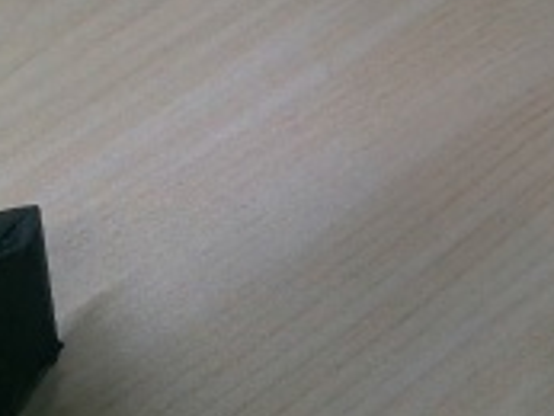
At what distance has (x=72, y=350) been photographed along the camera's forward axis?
0.103 m

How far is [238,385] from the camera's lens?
100 mm

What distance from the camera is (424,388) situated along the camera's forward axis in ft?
0.322

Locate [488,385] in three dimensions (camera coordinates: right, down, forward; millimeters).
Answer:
(30, 25, 98)

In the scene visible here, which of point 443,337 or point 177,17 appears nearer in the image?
point 443,337

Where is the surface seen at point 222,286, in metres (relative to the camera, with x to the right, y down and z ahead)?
(-0.008, 0.012, 0.106)

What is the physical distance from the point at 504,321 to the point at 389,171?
30mm

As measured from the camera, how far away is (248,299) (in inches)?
4.14

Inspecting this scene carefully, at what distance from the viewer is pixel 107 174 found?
11.6 centimetres

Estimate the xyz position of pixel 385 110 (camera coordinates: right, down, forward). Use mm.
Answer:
(19, -17, 118)

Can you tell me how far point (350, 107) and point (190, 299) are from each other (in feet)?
0.139

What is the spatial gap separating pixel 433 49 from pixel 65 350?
8.0cm

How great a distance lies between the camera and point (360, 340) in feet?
0.334

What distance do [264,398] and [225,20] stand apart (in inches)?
2.70

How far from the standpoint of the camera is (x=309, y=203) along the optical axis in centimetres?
11.2

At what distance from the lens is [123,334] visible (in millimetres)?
104

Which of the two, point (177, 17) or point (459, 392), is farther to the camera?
point (177, 17)

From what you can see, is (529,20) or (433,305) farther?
(529,20)

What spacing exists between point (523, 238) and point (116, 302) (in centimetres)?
6.3

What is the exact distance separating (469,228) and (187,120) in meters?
0.050

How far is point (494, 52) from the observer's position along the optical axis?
0.402ft
